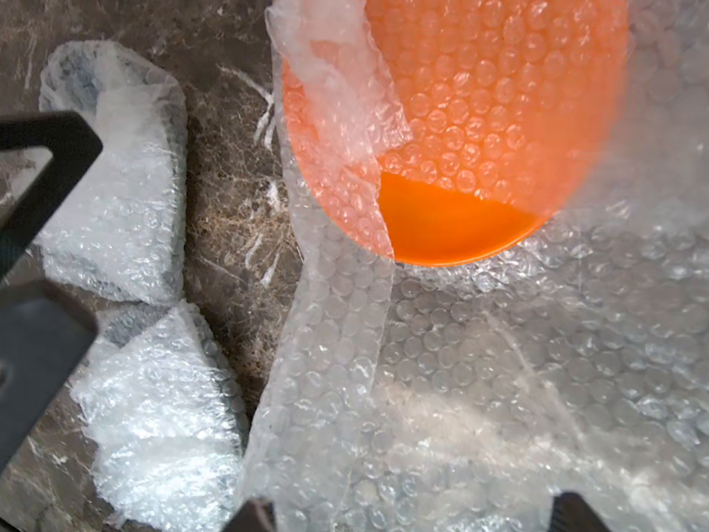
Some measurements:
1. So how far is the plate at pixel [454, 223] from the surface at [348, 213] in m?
Approx. 0.052 m
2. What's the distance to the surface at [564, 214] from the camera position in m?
Approx. 0.180 m
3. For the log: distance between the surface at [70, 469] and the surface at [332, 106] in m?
Approx. 0.423 m
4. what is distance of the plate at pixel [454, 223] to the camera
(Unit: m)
Approx. 0.194 m
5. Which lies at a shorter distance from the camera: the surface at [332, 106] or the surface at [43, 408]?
The surface at [43, 408]
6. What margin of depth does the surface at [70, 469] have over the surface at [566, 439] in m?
Approx. 0.262 m
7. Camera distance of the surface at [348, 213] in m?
Approx. 0.217 m
